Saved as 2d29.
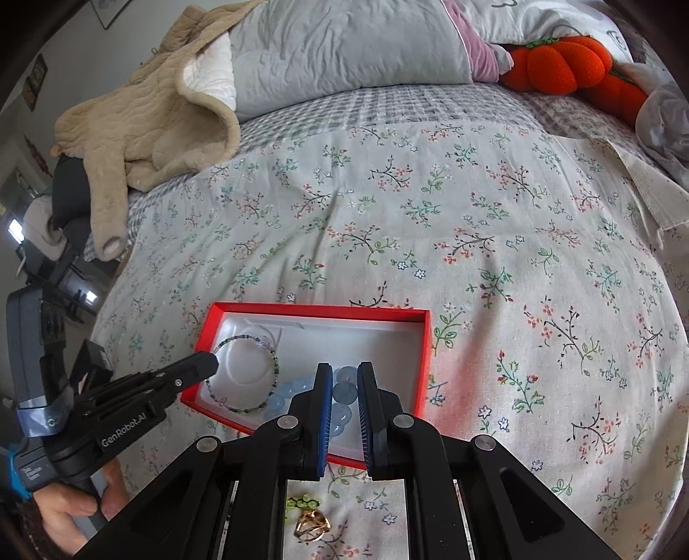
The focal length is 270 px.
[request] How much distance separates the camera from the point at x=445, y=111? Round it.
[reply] approximately 12 in
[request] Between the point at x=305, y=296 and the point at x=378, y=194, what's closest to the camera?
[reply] the point at x=305, y=296
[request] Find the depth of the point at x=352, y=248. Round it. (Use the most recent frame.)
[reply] approximately 10 in
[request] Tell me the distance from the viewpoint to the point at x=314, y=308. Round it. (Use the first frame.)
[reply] approximately 7 in
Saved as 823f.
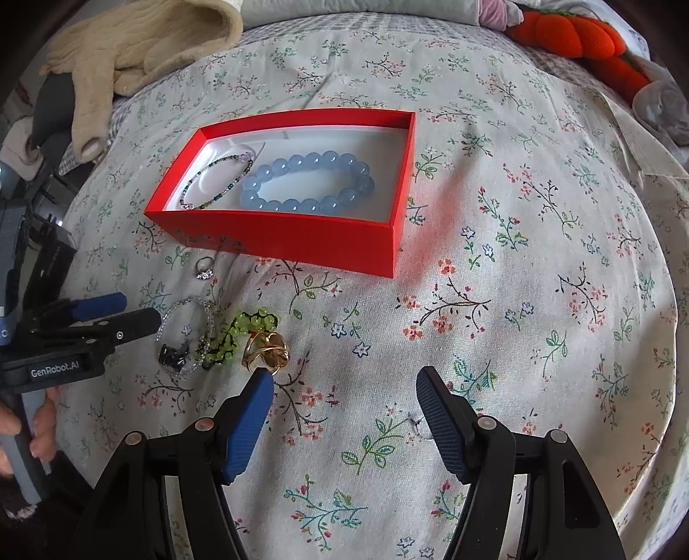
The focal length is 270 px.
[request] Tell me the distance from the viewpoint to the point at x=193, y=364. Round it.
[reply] approximately 7 in
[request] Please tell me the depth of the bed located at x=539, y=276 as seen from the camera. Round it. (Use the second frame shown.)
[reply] approximately 6 in
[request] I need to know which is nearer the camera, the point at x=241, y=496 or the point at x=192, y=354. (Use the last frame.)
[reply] the point at x=241, y=496
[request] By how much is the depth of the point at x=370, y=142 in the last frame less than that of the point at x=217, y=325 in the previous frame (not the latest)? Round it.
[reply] 3 in
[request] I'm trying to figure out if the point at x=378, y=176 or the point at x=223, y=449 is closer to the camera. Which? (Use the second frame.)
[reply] the point at x=223, y=449
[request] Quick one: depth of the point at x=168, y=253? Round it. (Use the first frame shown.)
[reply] approximately 16 in
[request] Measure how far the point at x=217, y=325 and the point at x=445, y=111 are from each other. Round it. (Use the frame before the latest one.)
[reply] approximately 17 in
